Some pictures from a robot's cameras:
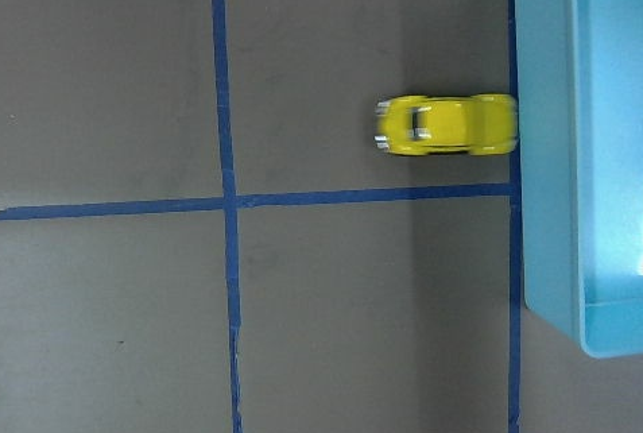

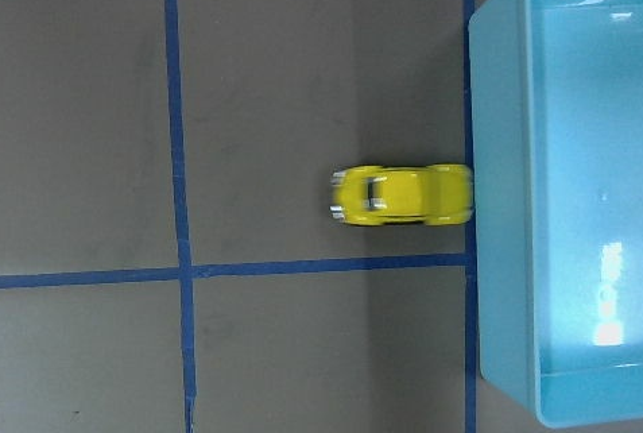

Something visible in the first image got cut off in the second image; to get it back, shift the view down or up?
down
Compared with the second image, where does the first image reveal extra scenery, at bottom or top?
bottom
